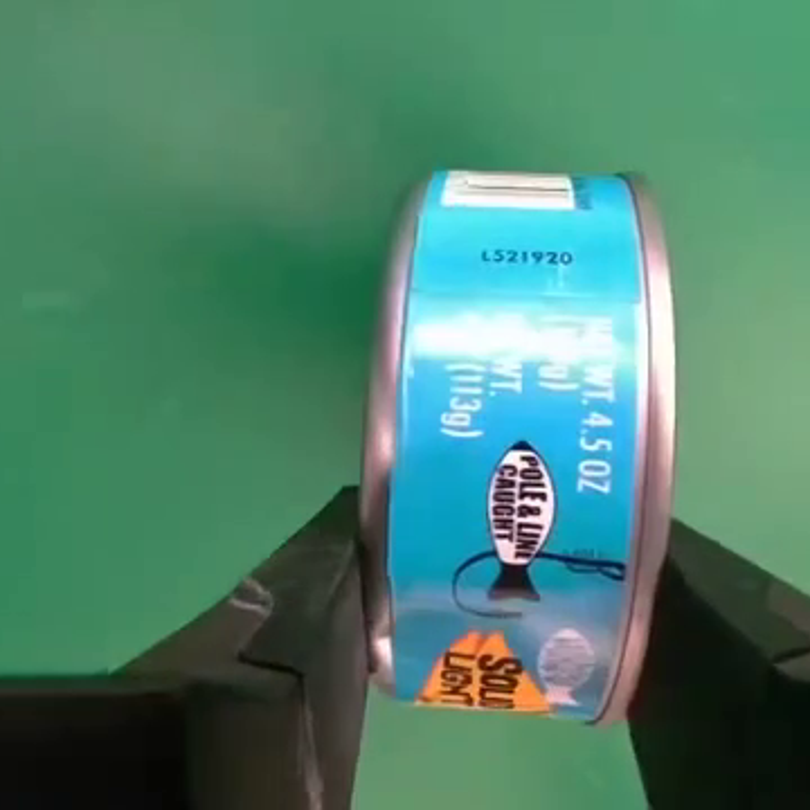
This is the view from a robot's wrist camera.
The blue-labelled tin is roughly 1.4 in across.
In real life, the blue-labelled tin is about 2.7 in long.
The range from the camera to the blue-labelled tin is 3.2 in.
